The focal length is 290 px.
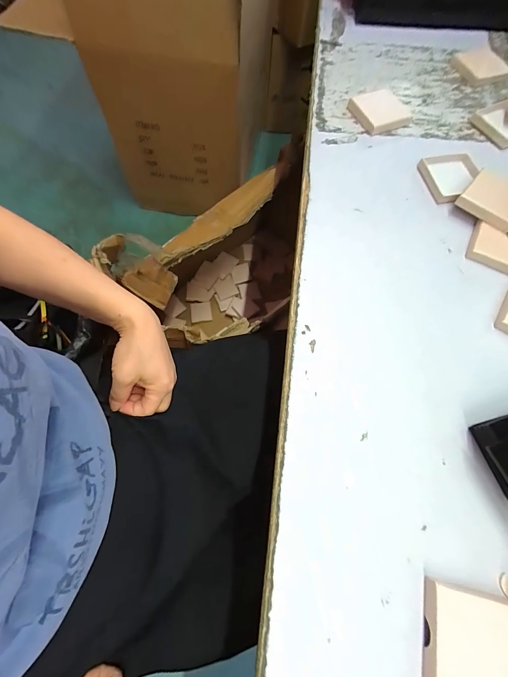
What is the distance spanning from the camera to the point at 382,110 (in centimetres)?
45.7

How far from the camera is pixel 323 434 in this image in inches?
12.75

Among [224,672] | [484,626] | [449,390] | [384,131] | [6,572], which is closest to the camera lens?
[6,572]

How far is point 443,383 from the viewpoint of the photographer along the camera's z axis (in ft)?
1.065

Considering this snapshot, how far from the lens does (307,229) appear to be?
1.259ft

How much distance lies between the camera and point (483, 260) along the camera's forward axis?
0.364 m

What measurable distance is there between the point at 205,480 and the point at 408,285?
345mm

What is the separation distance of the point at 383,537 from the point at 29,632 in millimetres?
288

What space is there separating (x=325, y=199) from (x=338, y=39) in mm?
397

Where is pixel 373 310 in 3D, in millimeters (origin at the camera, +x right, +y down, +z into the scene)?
(143, -34, 345)

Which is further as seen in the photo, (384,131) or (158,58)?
(158,58)

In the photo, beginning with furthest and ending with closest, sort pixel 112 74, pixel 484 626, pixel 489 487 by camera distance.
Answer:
1. pixel 112 74
2. pixel 489 487
3. pixel 484 626

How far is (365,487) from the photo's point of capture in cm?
30.2

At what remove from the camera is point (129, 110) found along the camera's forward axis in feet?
3.866

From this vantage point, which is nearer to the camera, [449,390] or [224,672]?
[449,390]

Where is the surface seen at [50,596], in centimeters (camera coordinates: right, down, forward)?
(-13.4, 16.9, 19.0)

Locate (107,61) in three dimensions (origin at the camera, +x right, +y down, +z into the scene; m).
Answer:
(-0.516, -0.976, 1.016)

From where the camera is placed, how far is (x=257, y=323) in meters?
0.572

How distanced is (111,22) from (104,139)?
2.754 feet

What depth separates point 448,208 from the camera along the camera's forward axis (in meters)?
0.405

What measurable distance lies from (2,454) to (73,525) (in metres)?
0.090

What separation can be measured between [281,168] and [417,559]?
89.9cm
